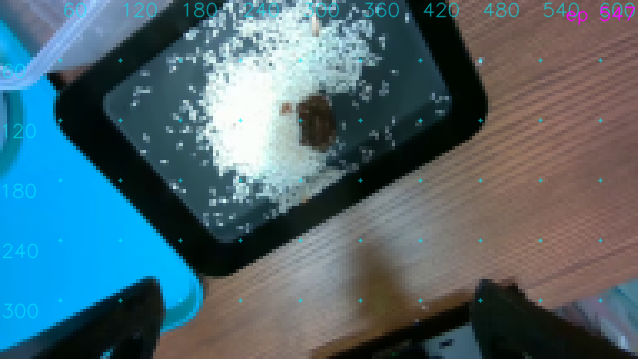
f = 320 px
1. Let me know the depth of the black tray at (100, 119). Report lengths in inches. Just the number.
10.1
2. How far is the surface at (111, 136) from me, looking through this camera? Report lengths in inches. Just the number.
10.3
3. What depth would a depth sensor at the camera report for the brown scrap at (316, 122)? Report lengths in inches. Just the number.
9.9
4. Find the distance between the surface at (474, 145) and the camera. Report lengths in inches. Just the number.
11.3
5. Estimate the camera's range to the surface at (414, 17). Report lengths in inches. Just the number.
9.6
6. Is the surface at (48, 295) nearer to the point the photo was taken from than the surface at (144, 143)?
nope
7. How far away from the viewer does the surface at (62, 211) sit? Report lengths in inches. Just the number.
11.6
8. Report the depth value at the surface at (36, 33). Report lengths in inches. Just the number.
9.4
